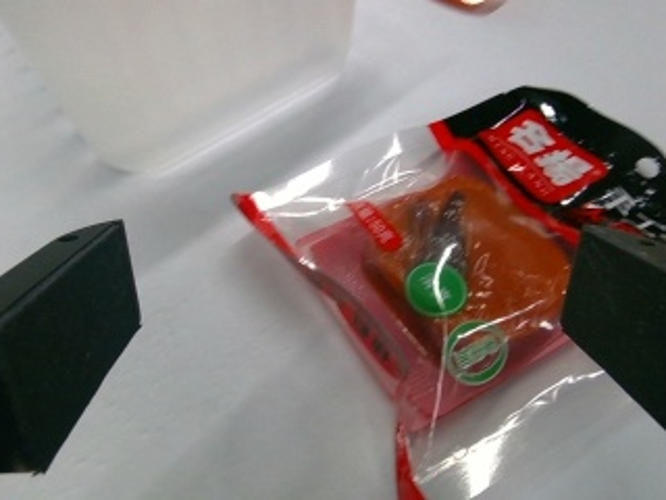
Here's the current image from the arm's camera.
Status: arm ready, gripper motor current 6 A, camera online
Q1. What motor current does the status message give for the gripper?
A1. 6 A

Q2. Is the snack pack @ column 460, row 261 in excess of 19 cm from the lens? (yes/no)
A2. No

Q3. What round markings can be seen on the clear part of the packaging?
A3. two green circles

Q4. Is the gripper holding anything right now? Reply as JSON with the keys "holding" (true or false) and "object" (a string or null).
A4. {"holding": false, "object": null}

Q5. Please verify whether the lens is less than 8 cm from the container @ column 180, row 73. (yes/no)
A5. No

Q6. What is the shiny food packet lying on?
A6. a white surface

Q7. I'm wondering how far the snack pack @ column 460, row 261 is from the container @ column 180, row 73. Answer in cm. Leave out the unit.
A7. 11.9

